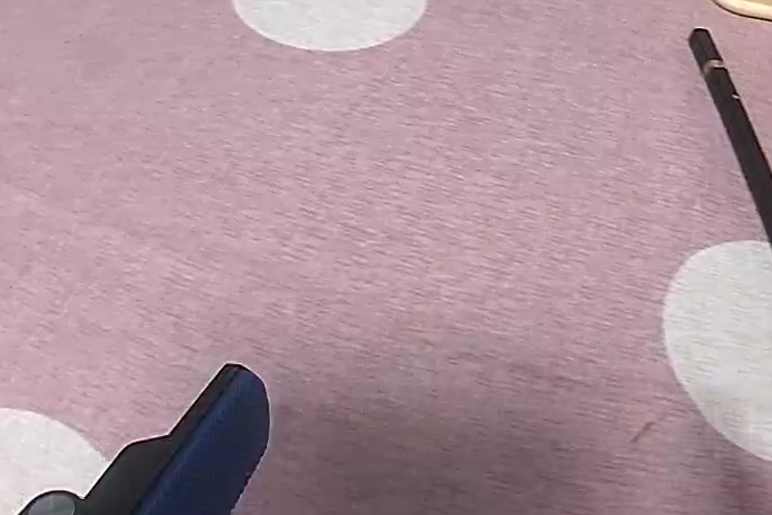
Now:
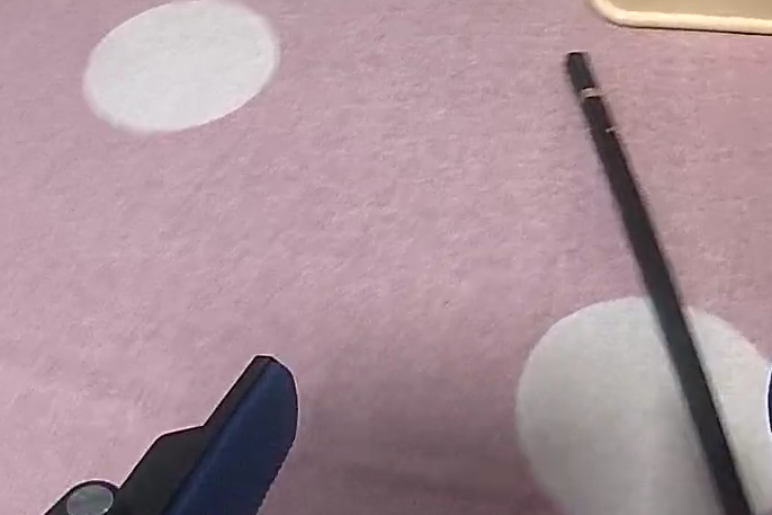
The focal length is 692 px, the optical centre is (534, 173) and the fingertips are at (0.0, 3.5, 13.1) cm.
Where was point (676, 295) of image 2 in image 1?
out of view
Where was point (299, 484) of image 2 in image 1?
[464, 377]
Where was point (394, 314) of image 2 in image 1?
[552, 233]
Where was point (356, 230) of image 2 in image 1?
[512, 157]
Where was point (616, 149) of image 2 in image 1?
[741, 114]
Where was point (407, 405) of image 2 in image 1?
[567, 311]
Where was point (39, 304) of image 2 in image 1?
[189, 196]
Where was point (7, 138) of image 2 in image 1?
[146, 43]
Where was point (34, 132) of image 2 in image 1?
[176, 40]
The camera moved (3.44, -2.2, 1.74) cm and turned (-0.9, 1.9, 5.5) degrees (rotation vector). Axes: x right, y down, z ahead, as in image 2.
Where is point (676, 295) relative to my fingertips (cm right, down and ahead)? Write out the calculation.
Same point in image 1: out of view, so can't triangulate
Depth by eye ≈ 18.1 cm
Right of the camera = (x - centre x) × depth / focal length = (676 - 534) × 18.1 / 692 = 3.7 cm
Down from the camera = (y - centre y) × depth / focal length = (295 - 173) × 18.1 / 692 = 3.2 cm
Offset = (right, down, depth) - fingertips = (3.7, 3.2, 18.1) - (0.0, 3.5, 13.1) = (3.7, -0.3, 5.0) cm
If I closed now, would that point be between the fingertips? no
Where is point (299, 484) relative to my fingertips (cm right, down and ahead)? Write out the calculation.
Same point in image 1: (464, 377)
Lens distortion: too large to triangulate
Depth by eye ≈ 13.3 cm
Right of the camera ≈ -5.1 cm
Down from the camera ≈ 6.7 cm
Offset = (right, down, depth) - fingertips = (-5.1, 6.7, 13.3) - (0.0, 3.5, 13.1) = (-5.1, 3.2, 0.2) cm
If I closed now, would that point be between the fingertips? no
